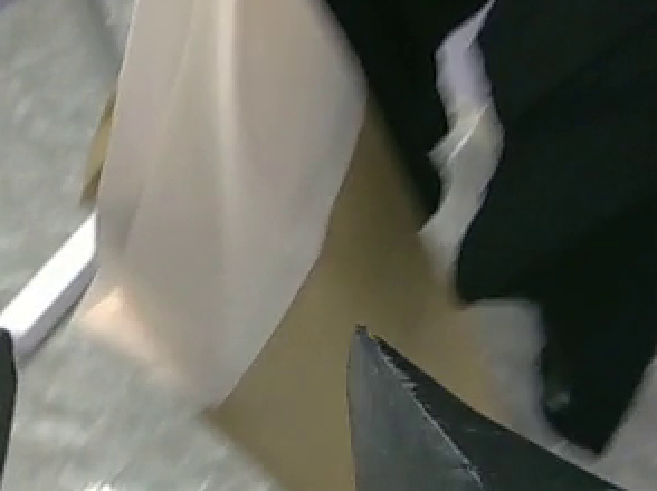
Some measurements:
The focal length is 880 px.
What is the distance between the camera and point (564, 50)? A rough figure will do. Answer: 19 centimetres
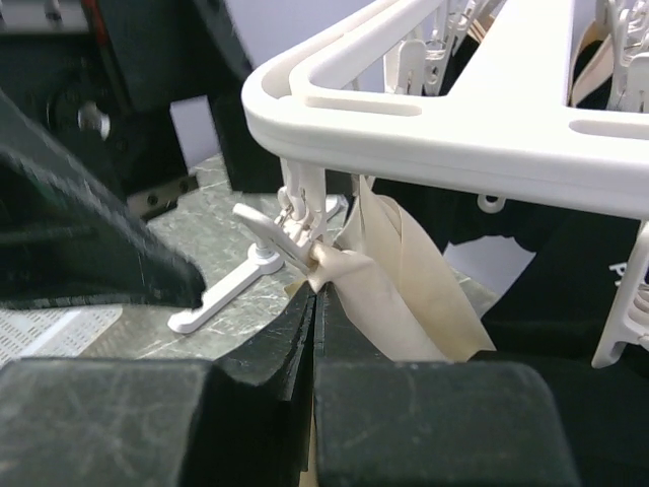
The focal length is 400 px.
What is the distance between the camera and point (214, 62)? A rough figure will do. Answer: 19 centimetres
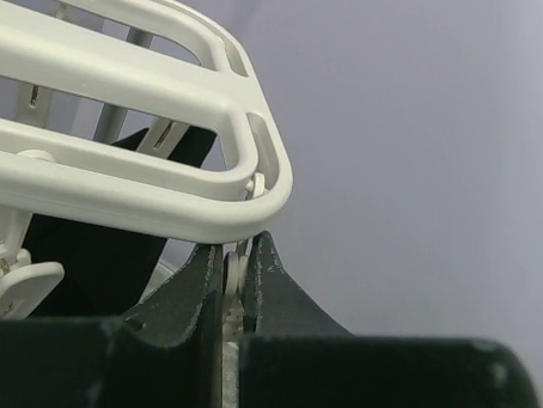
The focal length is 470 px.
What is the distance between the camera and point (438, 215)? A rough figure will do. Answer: 62 centimetres
